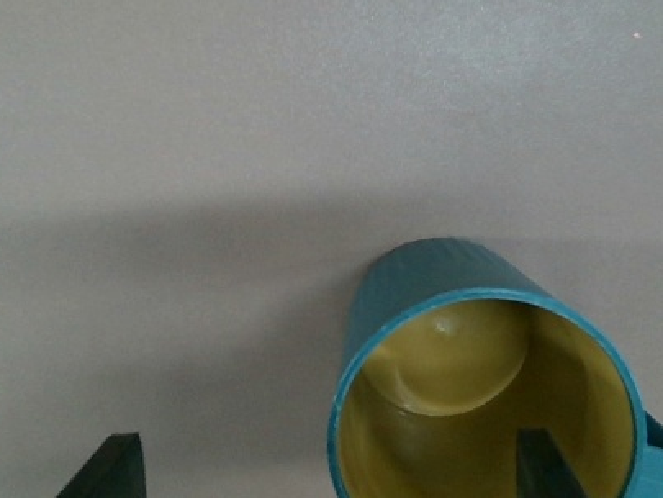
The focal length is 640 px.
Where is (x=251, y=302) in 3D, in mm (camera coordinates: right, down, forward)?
(-31, 21, 255)

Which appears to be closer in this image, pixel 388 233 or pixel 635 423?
pixel 635 423

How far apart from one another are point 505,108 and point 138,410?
19.0 cm

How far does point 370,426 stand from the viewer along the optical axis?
0.235 m

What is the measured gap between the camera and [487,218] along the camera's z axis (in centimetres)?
24.3

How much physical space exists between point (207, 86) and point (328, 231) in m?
0.072

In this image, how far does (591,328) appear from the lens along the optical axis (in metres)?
0.156

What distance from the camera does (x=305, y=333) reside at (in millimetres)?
256

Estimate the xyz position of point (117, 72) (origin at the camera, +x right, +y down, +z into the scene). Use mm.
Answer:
(-81, -67, 242)

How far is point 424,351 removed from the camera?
0.828 feet

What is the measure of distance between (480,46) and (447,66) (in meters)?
0.014

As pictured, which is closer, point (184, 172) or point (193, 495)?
point (184, 172)

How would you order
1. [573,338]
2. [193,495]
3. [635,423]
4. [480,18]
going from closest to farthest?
[635,423] → [573,338] → [480,18] → [193,495]

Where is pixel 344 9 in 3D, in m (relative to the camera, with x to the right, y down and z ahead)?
(0.005, -0.090, 0.232)

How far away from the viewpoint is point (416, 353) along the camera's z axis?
253 millimetres

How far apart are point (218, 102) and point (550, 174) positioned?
0.130 meters

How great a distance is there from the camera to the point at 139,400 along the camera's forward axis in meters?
0.266

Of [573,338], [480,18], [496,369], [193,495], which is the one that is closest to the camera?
[573,338]

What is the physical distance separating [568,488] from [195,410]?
17.8cm

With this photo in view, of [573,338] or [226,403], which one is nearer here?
[573,338]

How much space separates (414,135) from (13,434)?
0.670 ft

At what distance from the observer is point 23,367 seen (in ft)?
0.875

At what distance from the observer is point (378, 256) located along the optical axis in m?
0.249
